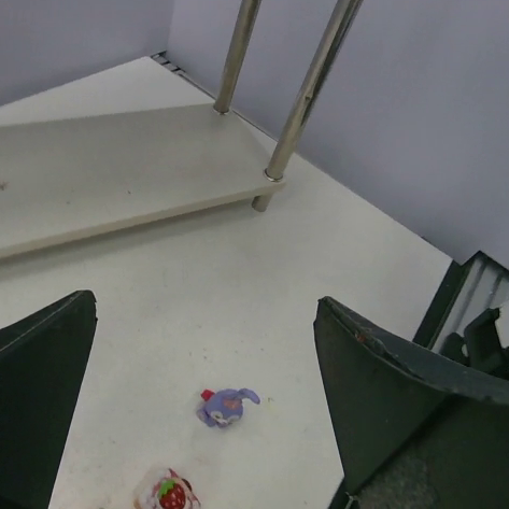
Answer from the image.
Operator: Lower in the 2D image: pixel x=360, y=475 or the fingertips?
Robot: pixel x=360, y=475
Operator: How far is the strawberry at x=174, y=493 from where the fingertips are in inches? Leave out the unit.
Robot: 11.6
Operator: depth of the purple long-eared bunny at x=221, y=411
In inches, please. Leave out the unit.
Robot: 16.2
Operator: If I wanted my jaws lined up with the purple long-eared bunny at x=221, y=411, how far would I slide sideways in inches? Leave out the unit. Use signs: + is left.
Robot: -0.3
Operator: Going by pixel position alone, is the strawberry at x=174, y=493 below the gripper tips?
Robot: yes
